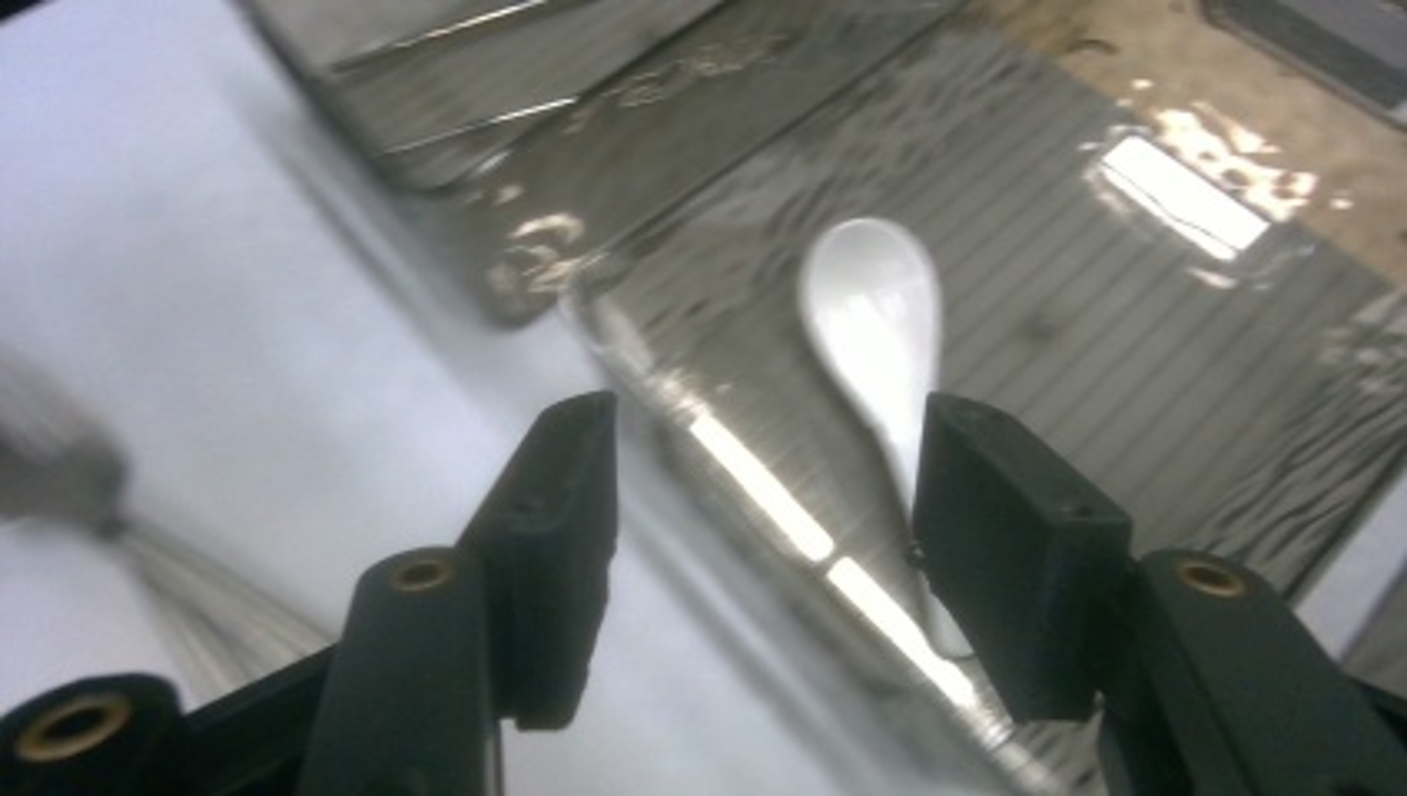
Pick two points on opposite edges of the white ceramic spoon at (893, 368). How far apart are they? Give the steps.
Real size ≈ 3.6 cm
Edges: (824, 368), (937, 368)
Size in the image = 937 - 824 = 113 px
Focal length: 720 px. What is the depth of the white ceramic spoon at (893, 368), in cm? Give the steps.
Depth = focal length · real size / size in the image = 720 · 3.6 / 113 = 22.9 cm
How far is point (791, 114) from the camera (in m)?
0.284
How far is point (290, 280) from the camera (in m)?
0.263
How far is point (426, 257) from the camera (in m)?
0.265
